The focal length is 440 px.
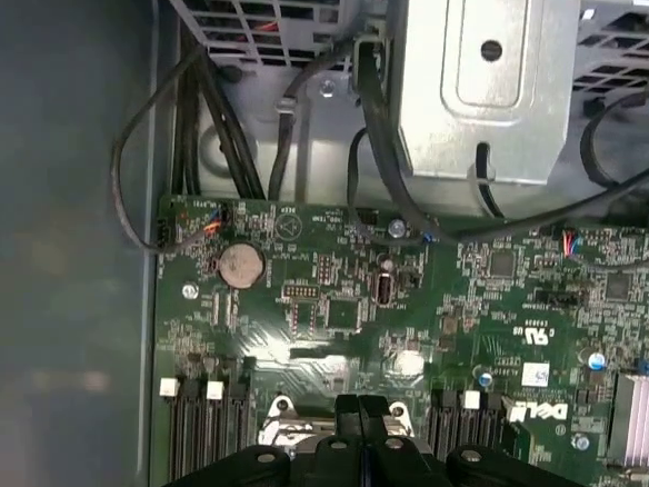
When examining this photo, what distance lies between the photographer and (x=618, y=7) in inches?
4.98

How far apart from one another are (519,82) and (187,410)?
0.643 feet

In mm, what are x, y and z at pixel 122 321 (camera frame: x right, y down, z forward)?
(-83, 32, 183)

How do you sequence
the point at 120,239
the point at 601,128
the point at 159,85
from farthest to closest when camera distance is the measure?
the point at 601,128 > the point at 159,85 > the point at 120,239

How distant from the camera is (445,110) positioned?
122 mm

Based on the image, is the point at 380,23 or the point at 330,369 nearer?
the point at 380,23

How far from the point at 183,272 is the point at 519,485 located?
6.40 inches

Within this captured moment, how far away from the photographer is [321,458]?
0.337 feet

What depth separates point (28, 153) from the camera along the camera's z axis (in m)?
0.113

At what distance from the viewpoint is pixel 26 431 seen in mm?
122

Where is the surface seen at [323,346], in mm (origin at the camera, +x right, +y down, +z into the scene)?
(0, 49, 212)

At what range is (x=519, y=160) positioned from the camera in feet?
0.406

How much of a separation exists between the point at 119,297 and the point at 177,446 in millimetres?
85

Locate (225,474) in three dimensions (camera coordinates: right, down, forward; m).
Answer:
(-0.022, 0.051, 0.097)

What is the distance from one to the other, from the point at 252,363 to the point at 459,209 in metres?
0.126

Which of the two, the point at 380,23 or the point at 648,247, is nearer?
the point at 380,23

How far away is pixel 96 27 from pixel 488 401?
21.1 cm

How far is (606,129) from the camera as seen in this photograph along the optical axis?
21.9 cm

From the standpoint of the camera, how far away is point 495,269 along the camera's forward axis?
0.210 metres

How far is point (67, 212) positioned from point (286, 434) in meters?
0.134

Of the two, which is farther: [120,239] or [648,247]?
[648,247]

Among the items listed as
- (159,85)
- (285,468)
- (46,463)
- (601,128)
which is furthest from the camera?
(601,128)

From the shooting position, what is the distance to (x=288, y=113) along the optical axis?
0.705ft
